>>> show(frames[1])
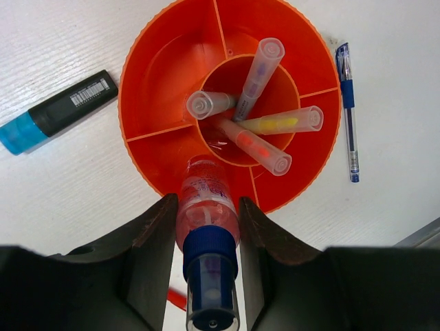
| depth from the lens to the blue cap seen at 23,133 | 22.0 centimetres. |
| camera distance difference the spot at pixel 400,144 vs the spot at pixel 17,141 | 8.8 centimetres. |
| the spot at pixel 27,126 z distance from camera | 21.9 centimetres. |
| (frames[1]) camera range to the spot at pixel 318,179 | 29.7 centimetres. |
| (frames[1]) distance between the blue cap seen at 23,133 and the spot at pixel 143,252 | 20.2 centimetres. |
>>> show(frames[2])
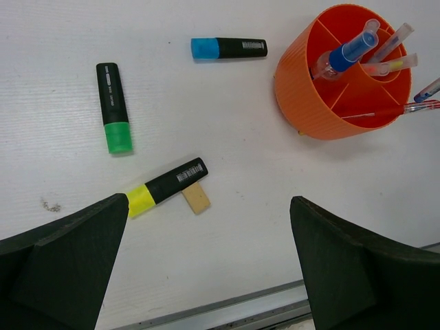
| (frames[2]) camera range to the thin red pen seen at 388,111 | 30.9 centimetres. |
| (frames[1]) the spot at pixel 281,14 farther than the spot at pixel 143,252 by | 9.1 centimetres. |
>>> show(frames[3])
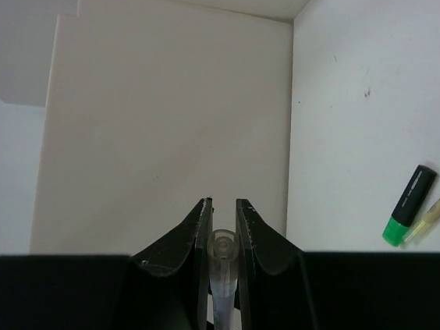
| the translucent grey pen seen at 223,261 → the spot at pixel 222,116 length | 62.1 centimetres. |
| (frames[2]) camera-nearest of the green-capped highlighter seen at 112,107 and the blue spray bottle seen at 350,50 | The blue spray bottle. |
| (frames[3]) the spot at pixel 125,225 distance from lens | 65.7 centimetres. |
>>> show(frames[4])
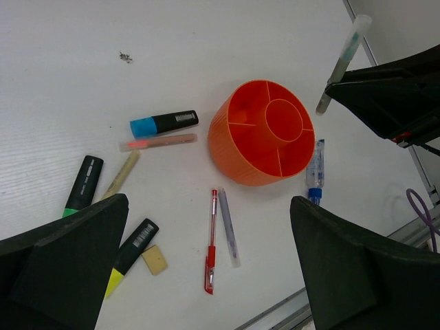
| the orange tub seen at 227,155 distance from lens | 36.8 centimetres. |
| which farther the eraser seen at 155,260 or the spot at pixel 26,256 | The eraser seen at 155,260. |
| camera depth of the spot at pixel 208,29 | 49.7 centimetres. |
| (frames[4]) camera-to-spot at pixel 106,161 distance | 36.6 centimetres. |
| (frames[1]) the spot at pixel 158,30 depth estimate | 16.5 centimetres. |
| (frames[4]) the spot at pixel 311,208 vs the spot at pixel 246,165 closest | The spot at pixel 311,208. |
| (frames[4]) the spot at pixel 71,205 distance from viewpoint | 32.2 centimetres. |
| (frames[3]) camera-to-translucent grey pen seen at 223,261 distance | 12.7 centimetres. |
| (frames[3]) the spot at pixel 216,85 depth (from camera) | 73.2 centimetres. |
